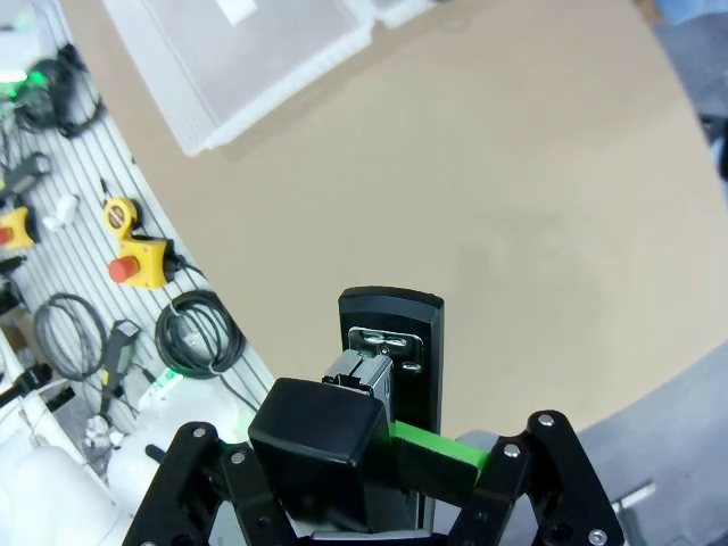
(1) Along the viewing direction, how far away is the spot at (x=148, y=149), in m? Just the number.
Solution: 0.440
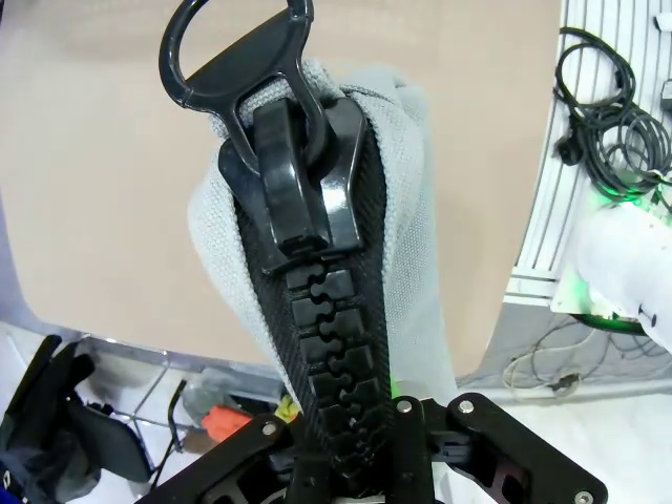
(2) Along the viewing direction, how far away is the spot at (x=564, y=95), in m? Just the number.
Solution: 0.389
